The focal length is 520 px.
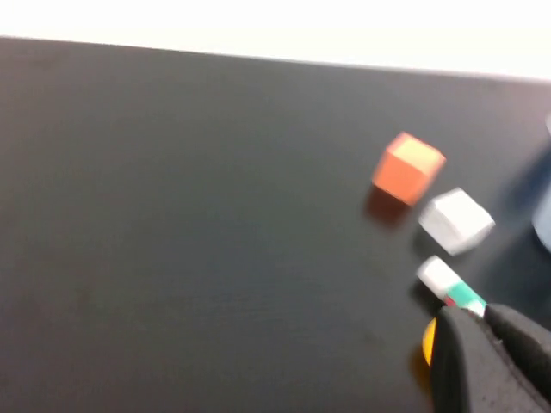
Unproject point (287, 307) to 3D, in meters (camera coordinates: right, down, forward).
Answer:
(0.006, 0.059, 0.326)

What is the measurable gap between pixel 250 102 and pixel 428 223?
0.203 m

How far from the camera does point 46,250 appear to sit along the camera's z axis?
0.320m

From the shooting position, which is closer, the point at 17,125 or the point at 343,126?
the point at 17,125

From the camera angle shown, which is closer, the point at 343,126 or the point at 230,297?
the point at 230,297

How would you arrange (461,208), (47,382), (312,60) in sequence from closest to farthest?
1. (47,382)
2. (461,208)
3. (312,60)

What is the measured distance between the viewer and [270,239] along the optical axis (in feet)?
1.200

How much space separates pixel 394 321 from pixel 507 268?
11.6 cm

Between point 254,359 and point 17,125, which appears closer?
point 254,359

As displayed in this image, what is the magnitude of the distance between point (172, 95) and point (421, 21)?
31.2 cm

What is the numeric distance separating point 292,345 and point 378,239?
120 mm

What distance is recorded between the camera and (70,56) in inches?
18.90

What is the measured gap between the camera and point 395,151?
1.348 feet

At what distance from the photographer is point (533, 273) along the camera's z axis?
0.397m

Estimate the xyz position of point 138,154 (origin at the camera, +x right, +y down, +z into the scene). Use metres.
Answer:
(-0.107, -0.044, 0.402)

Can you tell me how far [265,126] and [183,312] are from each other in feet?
0.706

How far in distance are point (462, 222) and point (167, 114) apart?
25.5 centimetres

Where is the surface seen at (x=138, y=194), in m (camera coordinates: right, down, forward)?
(-0.098, -0.013, 0.371)

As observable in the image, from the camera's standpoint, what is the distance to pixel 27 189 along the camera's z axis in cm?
35.2

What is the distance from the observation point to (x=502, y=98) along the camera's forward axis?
2.036 feet

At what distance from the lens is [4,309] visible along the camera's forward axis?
0.941ft

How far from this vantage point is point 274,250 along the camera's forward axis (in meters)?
0.358

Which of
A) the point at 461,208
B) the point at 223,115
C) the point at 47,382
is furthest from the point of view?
the point at 223,115
